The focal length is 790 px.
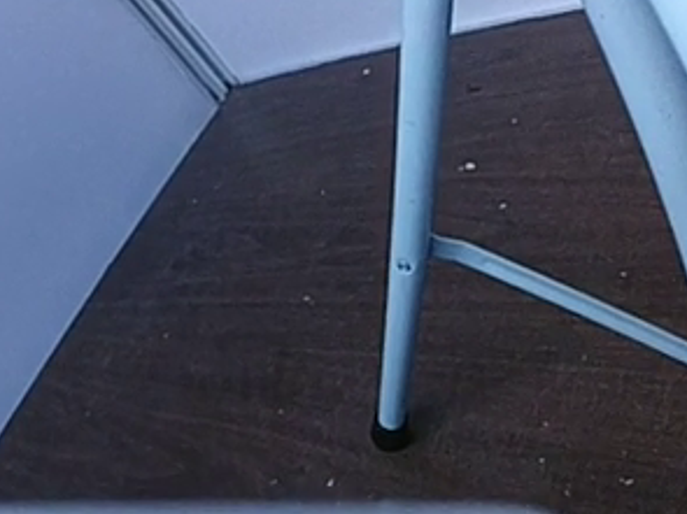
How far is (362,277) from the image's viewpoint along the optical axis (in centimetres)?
51.6

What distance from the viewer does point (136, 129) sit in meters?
0.82

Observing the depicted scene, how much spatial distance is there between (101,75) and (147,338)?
332 mm

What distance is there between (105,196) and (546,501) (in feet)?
1.94

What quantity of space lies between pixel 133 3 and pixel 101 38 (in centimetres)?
6.0

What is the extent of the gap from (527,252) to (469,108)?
0.17 metres

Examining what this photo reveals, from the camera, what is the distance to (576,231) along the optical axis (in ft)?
1.45

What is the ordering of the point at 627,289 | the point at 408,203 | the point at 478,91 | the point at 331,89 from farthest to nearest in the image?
the point at 331,89, the point at 478,91, the point at 627,289, the point at 408,203

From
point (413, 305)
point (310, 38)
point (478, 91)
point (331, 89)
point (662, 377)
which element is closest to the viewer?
point (413, 305)

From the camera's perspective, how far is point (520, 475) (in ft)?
1.16

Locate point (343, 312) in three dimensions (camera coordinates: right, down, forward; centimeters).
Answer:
(0.0, 3.5, 50.2)

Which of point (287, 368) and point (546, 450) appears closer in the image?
point (546, 450)

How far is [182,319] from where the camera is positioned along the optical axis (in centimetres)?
59.5

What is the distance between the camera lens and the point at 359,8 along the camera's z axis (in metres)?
0.73

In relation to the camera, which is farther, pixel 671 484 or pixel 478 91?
pixel 478 91

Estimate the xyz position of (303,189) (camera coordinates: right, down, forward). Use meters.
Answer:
(-0.031, -0.053, 0.627)

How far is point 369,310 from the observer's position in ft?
1.61

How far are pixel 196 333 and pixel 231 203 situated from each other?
148mm

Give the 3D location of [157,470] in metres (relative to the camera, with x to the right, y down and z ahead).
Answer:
(-0.120, 0.139, 0.491)

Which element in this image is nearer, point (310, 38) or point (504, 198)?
point (504, 198)

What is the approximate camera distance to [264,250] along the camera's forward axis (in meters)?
0.60

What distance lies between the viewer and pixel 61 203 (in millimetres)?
752

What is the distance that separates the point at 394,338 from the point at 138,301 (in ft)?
1.28
